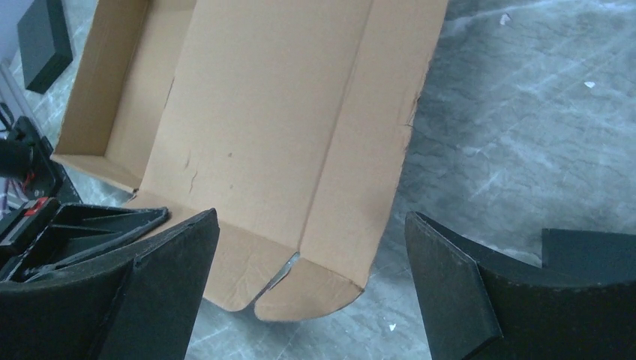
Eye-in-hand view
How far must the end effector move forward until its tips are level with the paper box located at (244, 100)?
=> Roughly 5.6 in
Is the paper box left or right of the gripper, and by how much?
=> Left: 2.4 in
